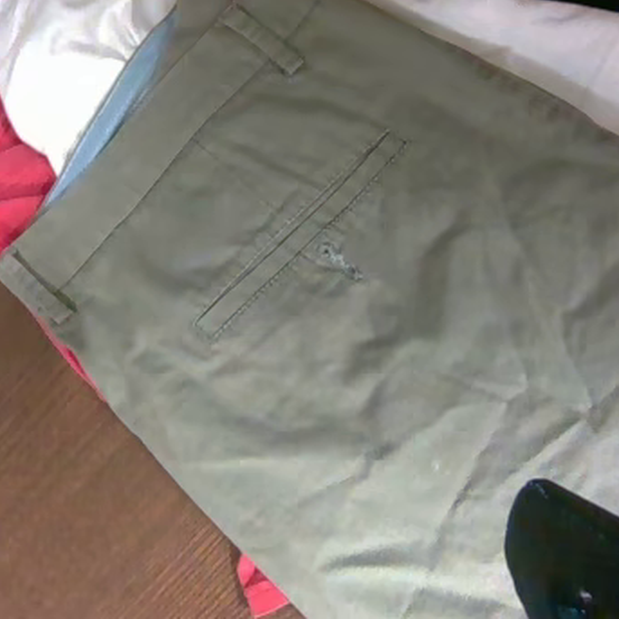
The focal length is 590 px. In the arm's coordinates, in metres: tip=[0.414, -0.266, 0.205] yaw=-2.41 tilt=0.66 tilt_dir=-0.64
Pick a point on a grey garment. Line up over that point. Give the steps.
Grey garment: pixel (403, 302)
Where the gripper would land: (295, 450)
Gap right in the image: about 0.050 m
Gap up in the image: about 0.066 m
Image right, in the arm's axes = (cos(yaw), sin(yaw)) = (cos(-2.41), sin(-2.41)) = (-0.744, -0.668)
Image up, in the arm's axes = (-sin(yaw), cos(yaw)) = (0.668, -0.744)
Move = gap right * image right + gap up * image up = 0.050 * (-0.744, -0.668) + 0.066 * (0.668, -0.744) = (0.007, -0.083) m
New position = tip + move = (0.414, -0.266) + (0.007, -0.083) = (0.421, -0.349) m
Length of the move = sqrt(0.007^2 + (-0.083)^2) = 0.083 m
Lined up before moving (within 0.02 m)? 0.083 >= 0.02, so no
